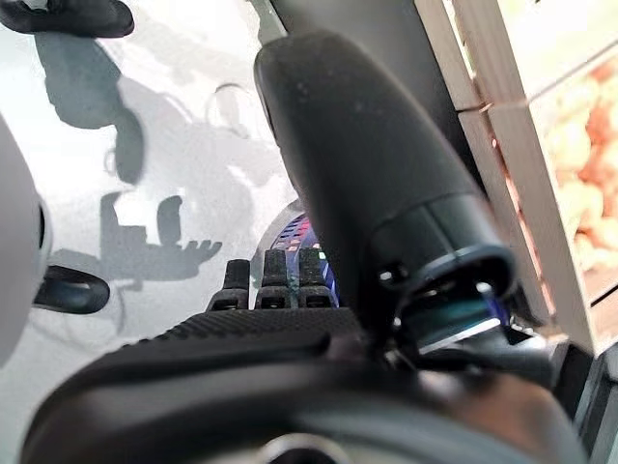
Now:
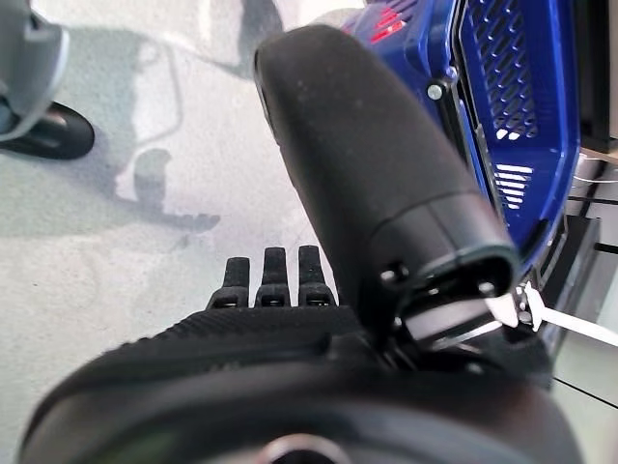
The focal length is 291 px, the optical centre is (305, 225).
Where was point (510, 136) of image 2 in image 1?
hidden
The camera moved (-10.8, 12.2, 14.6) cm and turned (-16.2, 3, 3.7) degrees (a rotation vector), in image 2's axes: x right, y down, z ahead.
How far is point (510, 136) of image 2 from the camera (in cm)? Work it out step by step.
Same point in image 1: hidden, so can't triangulate
Depth by eye ≈ 52.6 cm
